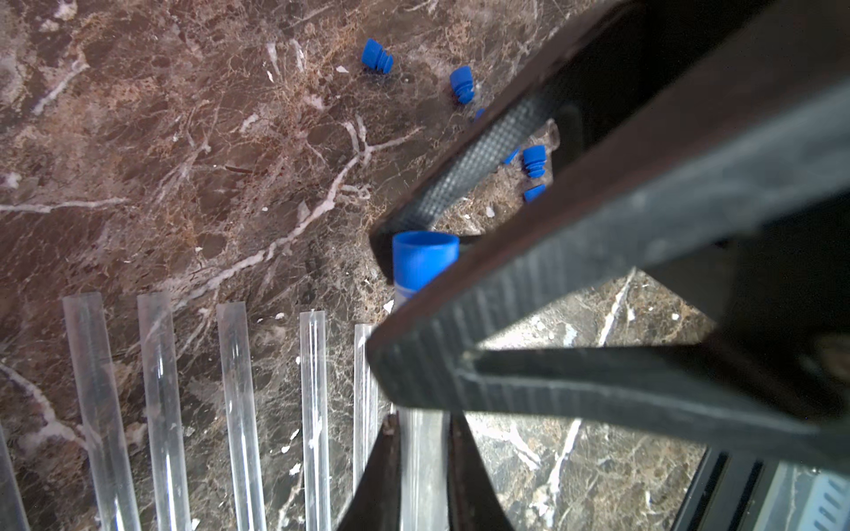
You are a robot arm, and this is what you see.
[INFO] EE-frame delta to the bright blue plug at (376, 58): Left: 3.0 cm / up: 11.1 cm / forward: 18.5 cm.
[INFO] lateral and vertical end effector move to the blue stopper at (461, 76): Right: 3.3 cm / up: 10.2 cm.
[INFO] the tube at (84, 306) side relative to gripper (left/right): Left.
